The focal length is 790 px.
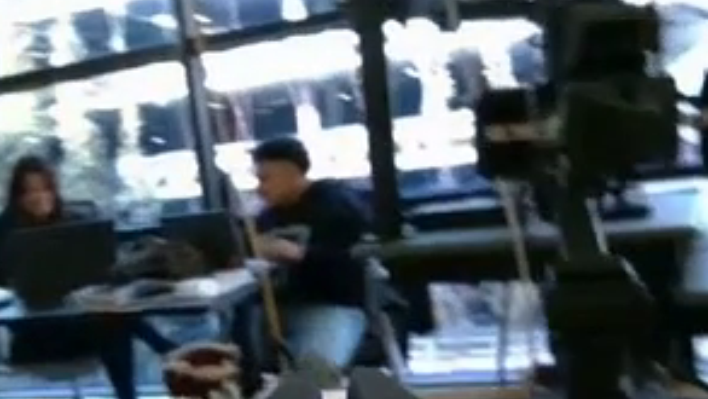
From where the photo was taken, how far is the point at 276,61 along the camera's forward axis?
3549 mm

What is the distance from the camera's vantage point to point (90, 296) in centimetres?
220.8

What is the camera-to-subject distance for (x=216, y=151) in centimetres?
362.2

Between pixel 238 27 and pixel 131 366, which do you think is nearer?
pixel 131 366

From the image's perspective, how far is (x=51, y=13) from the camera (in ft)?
12.286

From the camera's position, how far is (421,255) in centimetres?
107.3

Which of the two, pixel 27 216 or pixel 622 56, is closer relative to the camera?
pixel 622 56

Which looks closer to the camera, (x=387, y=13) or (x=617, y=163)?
(x=617, y=163)

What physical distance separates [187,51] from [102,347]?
4.783ft

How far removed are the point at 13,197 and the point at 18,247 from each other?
25.44 inches

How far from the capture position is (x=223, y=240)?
239.9 centimetres

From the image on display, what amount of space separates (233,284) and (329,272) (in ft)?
1.685

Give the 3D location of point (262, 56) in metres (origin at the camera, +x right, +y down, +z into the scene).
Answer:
(-0.423, -0.635, 3.561)

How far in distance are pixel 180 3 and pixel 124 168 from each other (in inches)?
31.87

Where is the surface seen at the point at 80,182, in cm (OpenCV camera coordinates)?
(-134.9, -8.5, 375.4)

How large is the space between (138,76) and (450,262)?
2.937 m

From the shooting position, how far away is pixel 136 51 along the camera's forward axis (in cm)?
367.0

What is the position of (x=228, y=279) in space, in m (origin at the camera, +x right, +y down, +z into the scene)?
(-0.377, 0.238, 2.291)

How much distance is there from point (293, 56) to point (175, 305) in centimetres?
180.8

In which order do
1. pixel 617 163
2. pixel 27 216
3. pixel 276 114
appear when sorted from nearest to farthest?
pixel 617 163 < pixel 27 216 < pixel 276 114

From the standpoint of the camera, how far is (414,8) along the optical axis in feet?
3.958

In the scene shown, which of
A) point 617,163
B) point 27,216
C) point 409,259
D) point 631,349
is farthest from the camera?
point 27,216

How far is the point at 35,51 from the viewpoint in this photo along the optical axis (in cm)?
377.3
